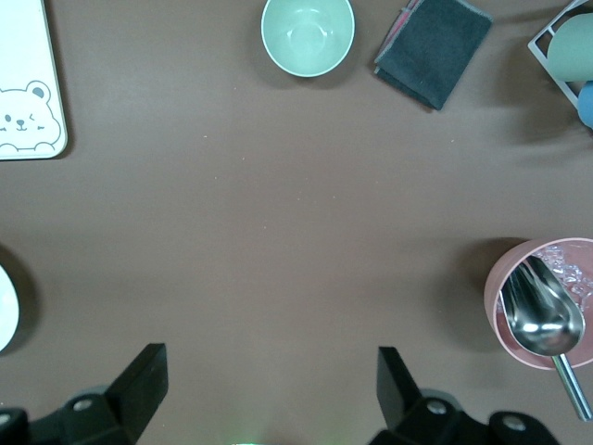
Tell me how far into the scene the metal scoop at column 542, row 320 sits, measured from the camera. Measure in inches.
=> The camera is 20.4 in from the metal scoop at column 542, row 320.
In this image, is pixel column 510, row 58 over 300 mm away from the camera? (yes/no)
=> yes
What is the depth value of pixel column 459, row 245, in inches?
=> About 22.5 in.
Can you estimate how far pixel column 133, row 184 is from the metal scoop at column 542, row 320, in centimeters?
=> I'd say 64.6 cm.
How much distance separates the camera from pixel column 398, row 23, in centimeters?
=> 49.7 cm or so.
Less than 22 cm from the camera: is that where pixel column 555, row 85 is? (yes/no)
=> no
